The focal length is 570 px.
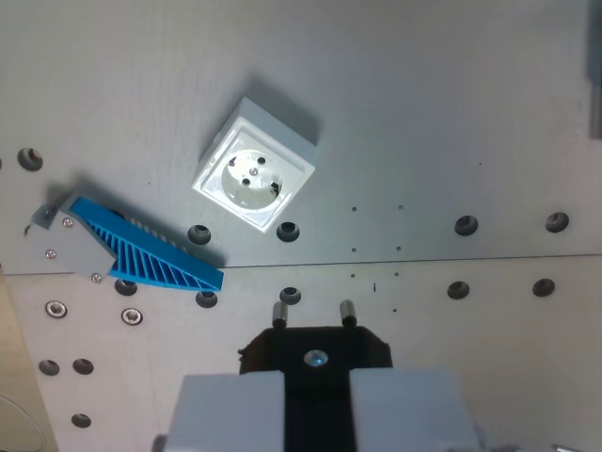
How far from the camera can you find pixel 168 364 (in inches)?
20.09

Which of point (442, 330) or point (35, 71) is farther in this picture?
point (442, 330)

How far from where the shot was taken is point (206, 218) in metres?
0.444

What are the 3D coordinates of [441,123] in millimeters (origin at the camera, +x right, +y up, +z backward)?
(95, 83, -412)

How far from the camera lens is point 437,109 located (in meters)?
0.408

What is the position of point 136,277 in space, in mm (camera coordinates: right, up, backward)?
(-119, -24, -427)

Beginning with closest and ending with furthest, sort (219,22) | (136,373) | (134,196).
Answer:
(219,22) → (134,196) → (136,373)

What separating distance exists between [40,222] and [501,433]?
43.8cm

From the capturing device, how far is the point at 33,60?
38.9 centimetres

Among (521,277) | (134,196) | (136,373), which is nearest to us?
(134,196)

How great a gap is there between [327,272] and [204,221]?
0.339 ft

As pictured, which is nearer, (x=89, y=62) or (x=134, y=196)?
(x=89, y=62)

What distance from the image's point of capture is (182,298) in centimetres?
47.8

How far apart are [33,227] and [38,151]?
0.188 feet

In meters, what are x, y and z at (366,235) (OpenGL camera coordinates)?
(0.048, 0.006, -0.453)

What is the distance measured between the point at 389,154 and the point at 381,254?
3.21 inches

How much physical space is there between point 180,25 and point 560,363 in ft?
1.344

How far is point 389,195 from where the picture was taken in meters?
0.438

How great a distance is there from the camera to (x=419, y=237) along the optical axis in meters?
0.456

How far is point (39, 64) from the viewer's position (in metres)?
0.390

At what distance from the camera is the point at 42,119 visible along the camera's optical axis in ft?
1.341

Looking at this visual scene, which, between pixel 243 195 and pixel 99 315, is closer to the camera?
pixel 243 195

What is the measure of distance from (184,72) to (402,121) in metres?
0.149
